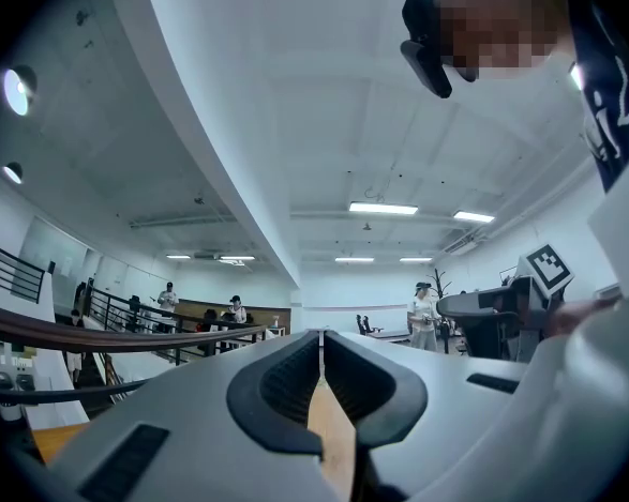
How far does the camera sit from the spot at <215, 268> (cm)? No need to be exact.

The distance between the lens and the spot at <215, 268> is 527 centimetres.

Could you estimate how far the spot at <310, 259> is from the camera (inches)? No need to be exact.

The camera sees the spot at <310, 259> at a depth of 215 inches.

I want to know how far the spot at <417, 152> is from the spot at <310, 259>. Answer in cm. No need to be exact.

The 3D distance between the spot at <417, 152> and the spot at <310, 259> comes to 420 centimetres.

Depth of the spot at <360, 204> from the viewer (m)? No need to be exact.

The camera is separated from the spot at <360, 204> by 2.46 metres.

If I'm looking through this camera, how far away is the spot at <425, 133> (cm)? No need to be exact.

The camera is separated from the spot at <425, 133> by 198 centimetres.

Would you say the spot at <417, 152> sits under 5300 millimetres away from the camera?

yes

